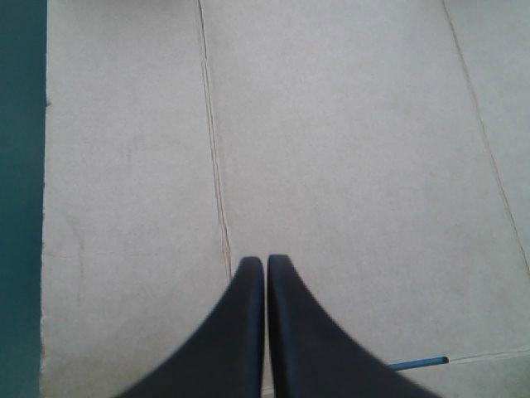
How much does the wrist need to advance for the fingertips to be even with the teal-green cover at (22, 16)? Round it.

22 cm

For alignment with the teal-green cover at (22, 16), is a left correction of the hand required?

yep

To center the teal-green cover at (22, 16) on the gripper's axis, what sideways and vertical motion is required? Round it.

17 cm left, then 8 cm up

